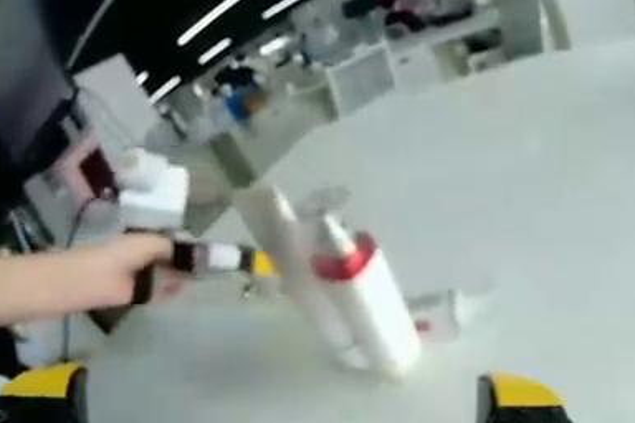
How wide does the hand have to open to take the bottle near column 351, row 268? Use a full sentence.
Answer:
The bottle near column 351, row 268 is approximately 4.5 cm in width.
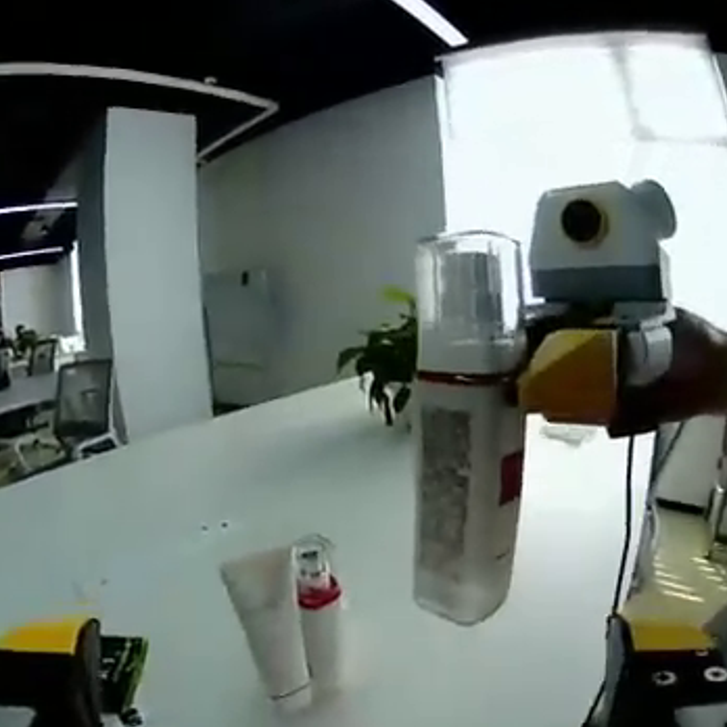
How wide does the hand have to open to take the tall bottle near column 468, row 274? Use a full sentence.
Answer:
The tall bottle near column 468, row 274 is approximately 3.1 cm in width.
